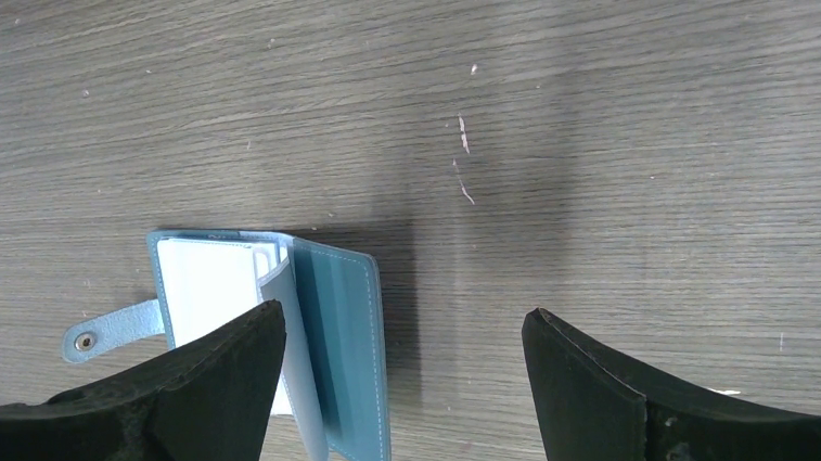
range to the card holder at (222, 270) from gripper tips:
13.2 centimetres.
